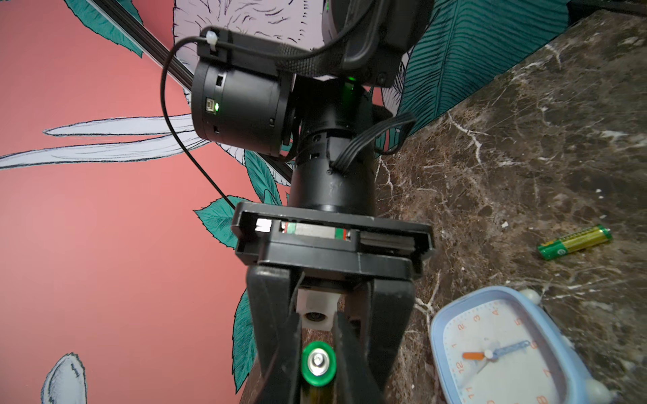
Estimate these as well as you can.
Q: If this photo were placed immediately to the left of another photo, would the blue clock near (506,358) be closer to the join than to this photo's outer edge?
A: yes
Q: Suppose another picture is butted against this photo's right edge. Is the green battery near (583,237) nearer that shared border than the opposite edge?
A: yes
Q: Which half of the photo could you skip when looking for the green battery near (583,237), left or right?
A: left
